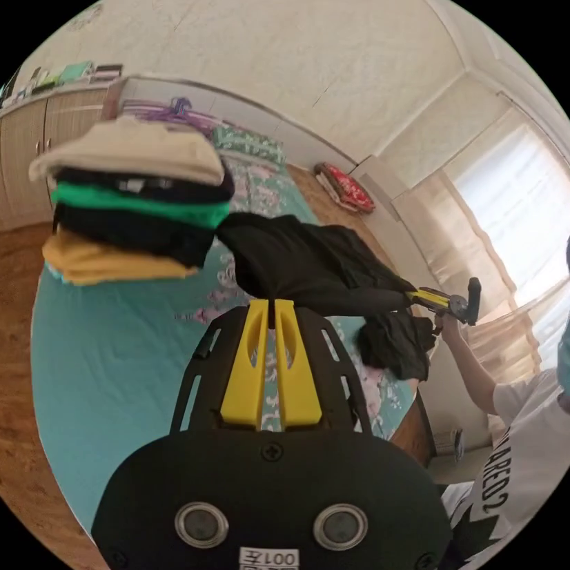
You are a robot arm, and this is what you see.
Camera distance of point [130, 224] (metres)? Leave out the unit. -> 0.240
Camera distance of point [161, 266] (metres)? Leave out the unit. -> 0.329
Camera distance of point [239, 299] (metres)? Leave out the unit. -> 0.507
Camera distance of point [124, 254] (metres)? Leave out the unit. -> 0.273
